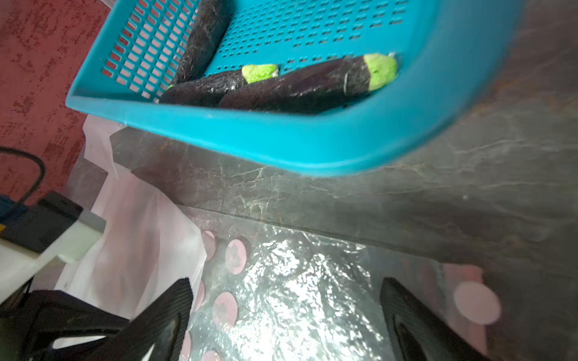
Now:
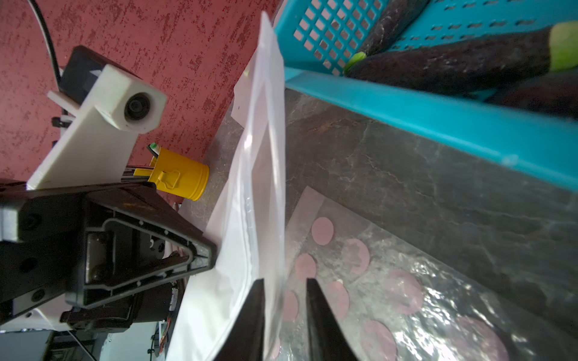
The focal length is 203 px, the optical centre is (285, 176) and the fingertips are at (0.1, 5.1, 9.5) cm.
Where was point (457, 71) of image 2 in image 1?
[210, 93]
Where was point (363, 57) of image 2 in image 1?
[169, 88]
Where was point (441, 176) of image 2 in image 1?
[223, 160]
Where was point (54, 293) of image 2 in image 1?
out of view
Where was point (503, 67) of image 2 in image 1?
[227, 89]
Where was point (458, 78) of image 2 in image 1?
[211, 97]
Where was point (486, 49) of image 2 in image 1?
[219, 79]
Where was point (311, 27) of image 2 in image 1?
[120, 67]
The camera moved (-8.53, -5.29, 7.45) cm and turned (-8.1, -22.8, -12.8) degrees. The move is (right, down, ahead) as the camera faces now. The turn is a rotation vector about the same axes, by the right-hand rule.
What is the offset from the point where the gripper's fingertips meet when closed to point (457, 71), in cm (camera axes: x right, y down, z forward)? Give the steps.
Match in image 1: (210, 93)
Lens distortion: small
With the camera's turn undone = (210, 93) rotated by (8.1, 22.8, 12.8) degrees = (315, 56)
Disparity in x = 315 - 457 = -142 px
Pixels from centre = 315 - 285 = 30 px
Depth = (focal length × move right - pixels from centre × move ahead) / disparity = (203 × (-8.53) - 30 × 7.45) / (-142) = (-1731.59 - 223.5) / (-142) = -1955.09 / (-142) = 13.8 cm
Right of the camera ≈ 11.8 cm
Down from the camera ≈ -6.7 cm
Offset = (right, down, depth) - fingertips = (11.8, -6.7, 13.8) - (0.1, 5.1, 9.5) = (11.7, -11.8, 4.3) cm
Would the fingertips close on that exact spot? no
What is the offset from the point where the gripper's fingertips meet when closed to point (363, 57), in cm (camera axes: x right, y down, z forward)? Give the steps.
Match in image 1: (169, 88)
Lens distortion: small
With the camera's turn undone = (169, 88) rotated by (8.1, 22.8, 12.8) degrees = (279, 50)
Disparity in x = 279 - 363 = -84 px
Pixels from centre = 279 - 285 = -6 px
Depth = (focal length × move right - pixels from centre × move ahead) / disparity = (203 × (-8.53) - (-6) × 7.45) / (-84) = (-1731.59 - (-44.7)) / (-84) = -1686.89 / (-84) = 20.1 cm
Right of the camera ≈ 7.7 cm
Down from the camera ≈ -11.0 cm
Offset = (right, down, depth) - fingertips = (7.7, -11.0, 20.1) - (0.1, 5.1, 9.5) = (7.6, -16.1, 10.6) cm
Would the fingertips close on that exact spot? no
